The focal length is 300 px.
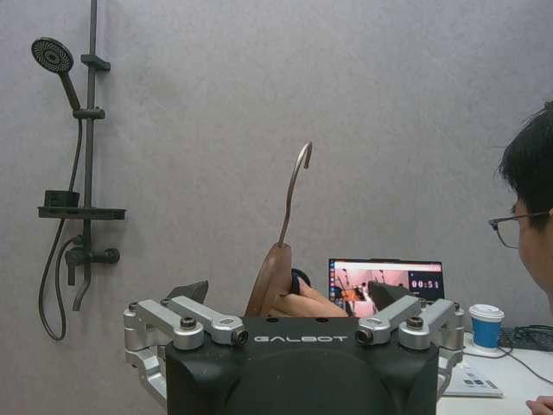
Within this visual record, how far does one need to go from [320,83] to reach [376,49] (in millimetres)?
233

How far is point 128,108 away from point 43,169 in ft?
1.34

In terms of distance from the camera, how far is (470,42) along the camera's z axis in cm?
106.5

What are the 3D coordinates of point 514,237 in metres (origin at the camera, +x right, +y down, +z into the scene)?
(0.827, 0.143, 1.041)

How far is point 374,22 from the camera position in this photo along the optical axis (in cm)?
107.5

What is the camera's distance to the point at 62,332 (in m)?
1.08

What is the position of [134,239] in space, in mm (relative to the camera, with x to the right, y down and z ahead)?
(-528, 162, 1115)

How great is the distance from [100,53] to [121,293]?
0.92 metres

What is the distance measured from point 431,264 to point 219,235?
69.8 cm

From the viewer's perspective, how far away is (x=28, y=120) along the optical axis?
115.3cm

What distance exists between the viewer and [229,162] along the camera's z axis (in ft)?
3.58

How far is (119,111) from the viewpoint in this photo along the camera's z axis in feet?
3.70

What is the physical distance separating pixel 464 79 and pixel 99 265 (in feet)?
4.91

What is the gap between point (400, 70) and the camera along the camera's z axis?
106.8 centimetres

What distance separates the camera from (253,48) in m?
1.09

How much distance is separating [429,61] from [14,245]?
1.70 metres

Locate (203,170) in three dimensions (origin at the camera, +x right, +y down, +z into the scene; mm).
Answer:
(-265, -93, 1098)

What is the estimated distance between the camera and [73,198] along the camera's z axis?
1066 mm
